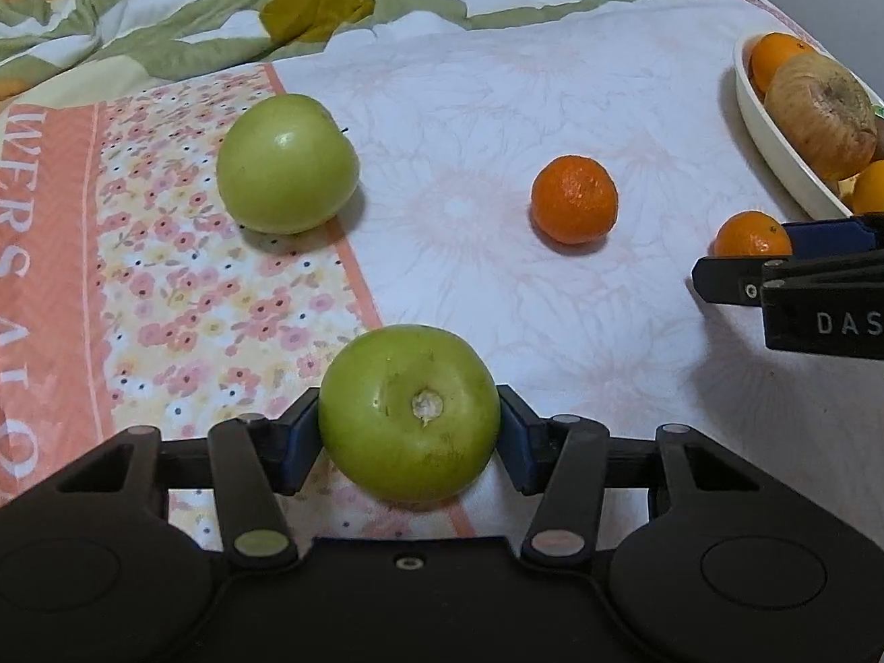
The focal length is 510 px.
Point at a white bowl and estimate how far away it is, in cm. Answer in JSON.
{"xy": [765, 132], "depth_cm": 21.2}
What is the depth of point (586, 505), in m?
0.07
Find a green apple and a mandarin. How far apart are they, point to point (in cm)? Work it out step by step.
Green apple: at (409, 413), depth ≈ 12.2 cm
Mandarin: at (575, 199), depth ≈ 18.4 cm
Offset across the image ≈ 9.0 cm
Depth offset = 18.4 − 12.2 = 6.2 cm
Straight-line distance = √(offset across the image² + depth offset²) = √(9.0² + 6.2²) = 10.9 cm
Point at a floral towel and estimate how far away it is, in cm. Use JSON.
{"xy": [193, 246], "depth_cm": 20.1}
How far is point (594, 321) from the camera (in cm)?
18.7
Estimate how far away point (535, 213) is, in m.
0.20
